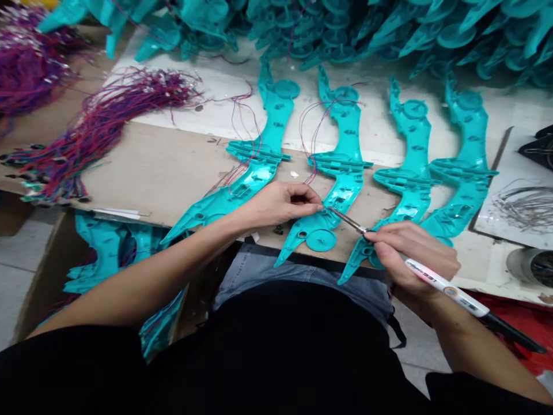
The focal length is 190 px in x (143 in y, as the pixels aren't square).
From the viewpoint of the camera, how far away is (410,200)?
0.257 meters

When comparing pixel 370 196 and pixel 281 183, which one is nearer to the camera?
pixel 281 183

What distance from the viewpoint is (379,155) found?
0.285 m

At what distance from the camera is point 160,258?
22.2cm

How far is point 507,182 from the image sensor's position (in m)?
0.235

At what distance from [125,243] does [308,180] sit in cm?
53.3

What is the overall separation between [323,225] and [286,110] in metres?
0.259

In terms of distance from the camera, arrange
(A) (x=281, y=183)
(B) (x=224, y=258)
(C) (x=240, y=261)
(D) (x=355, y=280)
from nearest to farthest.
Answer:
(A) (x=281, y=183) → (D) (x=355, y=280) → (C) (x=240, y=261) → (B) (x=224, y=258)

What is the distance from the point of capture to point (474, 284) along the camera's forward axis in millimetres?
229

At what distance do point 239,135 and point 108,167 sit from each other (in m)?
0.232

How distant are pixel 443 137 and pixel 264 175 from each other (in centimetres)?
31.3

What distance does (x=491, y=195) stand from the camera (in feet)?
0.776

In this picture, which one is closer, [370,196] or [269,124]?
[370,196]

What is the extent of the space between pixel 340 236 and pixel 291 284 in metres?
0.891

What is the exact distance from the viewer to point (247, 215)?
0.717ft

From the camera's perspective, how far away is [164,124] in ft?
1.160

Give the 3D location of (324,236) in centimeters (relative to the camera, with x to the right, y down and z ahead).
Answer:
(7.3, 5.7, 27.1)

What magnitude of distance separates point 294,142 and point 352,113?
113mm

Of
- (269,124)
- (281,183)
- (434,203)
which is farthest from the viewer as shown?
(269,124)

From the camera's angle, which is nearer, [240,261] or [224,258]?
[240,261]

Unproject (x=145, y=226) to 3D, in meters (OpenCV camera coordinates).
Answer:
(-0.308, 0.061, 0.492)

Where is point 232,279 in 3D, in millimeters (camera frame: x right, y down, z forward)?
(-87, 198, 400)

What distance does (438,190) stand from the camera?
261mm
